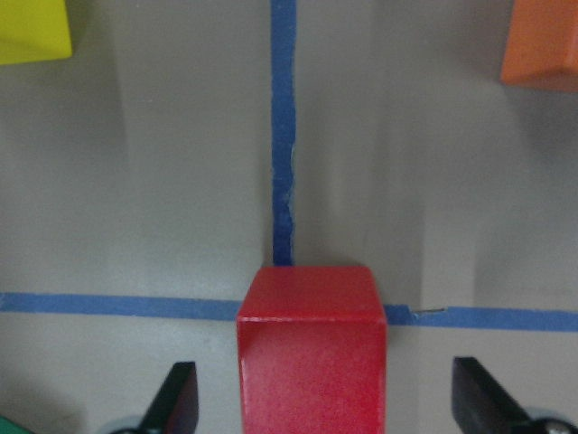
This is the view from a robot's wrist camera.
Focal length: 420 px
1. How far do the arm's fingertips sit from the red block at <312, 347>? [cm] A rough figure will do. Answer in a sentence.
The gap from the gripper tips to the red block at <312, 347> is around 3cm.
